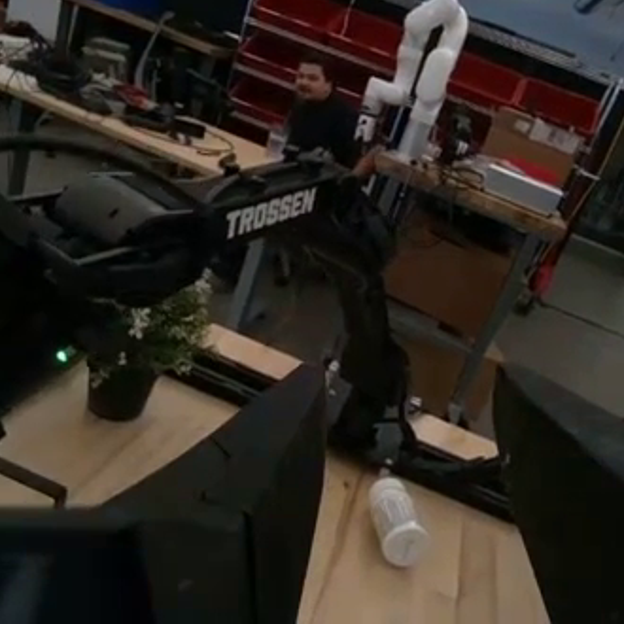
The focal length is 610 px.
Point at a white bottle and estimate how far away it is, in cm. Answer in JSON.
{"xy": [403, 536], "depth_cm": 64.2}
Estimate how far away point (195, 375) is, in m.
0.84
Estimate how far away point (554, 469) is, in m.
0.08
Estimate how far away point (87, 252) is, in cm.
30.5
